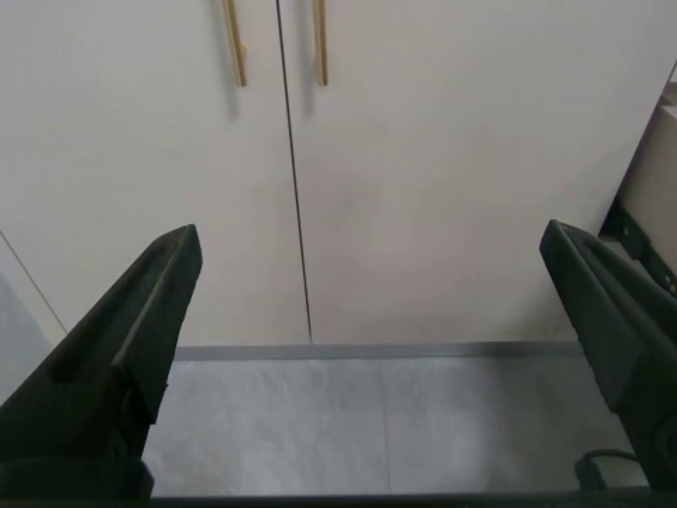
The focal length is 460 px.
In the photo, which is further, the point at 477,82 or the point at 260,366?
the point at 260,366

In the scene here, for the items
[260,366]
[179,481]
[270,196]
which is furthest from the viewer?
[260,366]

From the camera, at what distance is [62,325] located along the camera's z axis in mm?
755

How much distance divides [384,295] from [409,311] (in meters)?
0.057

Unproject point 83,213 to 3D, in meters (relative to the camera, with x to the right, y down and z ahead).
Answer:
(-0.326, -0.052, 0.586)

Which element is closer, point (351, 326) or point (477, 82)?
point (477, 82)

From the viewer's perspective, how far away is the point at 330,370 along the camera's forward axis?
91.3 centimetres

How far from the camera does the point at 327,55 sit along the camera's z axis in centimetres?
45.2

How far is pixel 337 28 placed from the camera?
43.5cm

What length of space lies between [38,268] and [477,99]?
2.072ft

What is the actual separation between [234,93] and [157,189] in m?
0.167

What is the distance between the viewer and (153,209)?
1.916 feet

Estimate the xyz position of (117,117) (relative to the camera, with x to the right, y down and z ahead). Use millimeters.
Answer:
(-238, -147, 495)

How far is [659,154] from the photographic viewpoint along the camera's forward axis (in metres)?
0.527

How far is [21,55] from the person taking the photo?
448 mm

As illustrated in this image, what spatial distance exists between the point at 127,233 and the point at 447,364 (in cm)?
63.0

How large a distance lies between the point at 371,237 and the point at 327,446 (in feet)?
1.311

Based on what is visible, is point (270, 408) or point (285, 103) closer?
point (285, 103)

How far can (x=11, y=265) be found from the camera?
2.136ft

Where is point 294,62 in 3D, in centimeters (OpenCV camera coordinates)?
(-4.4, -19.0, 45.6)

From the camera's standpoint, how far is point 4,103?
48.2 cm

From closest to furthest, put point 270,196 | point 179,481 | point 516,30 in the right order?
point 516,30
point 270,196
point 179,481

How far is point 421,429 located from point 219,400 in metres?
0.379
